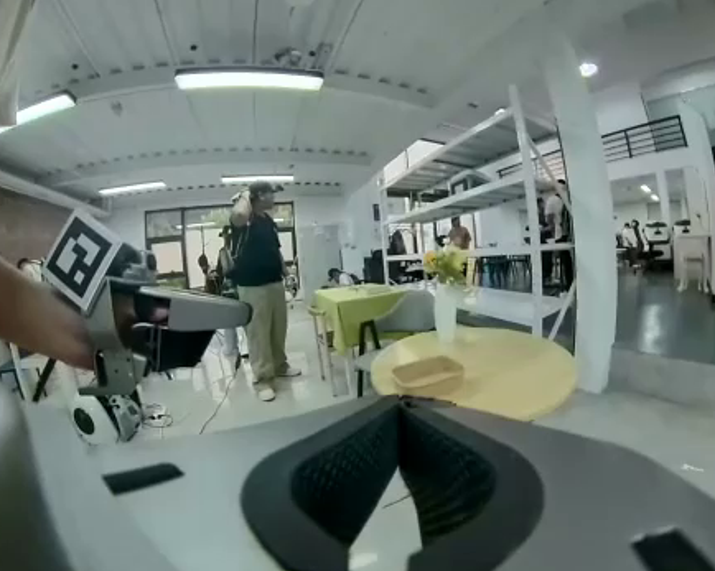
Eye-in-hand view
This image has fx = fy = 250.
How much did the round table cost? Can't tell from the photo.
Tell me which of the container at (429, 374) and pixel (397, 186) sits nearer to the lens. container at (429, 374)
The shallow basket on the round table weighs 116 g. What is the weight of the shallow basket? 116 g
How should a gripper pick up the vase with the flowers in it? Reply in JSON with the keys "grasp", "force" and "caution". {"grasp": "close around the body of the vase, below the flowers", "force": "gentle but firm", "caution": "keep it upright and avoid crushing the flowers"}
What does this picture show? A gripper's view of a bright white room with a round table, a vase of yellow flowers, white shelves and several people in the background.
